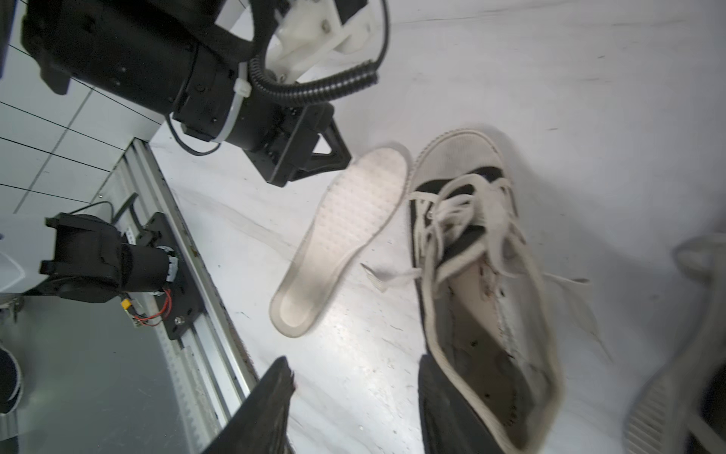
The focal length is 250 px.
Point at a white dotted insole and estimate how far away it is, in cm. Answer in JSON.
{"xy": [361, 199], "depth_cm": 29.9}
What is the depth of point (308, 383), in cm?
27.6
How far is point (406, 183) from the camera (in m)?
0.282
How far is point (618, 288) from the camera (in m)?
0.197
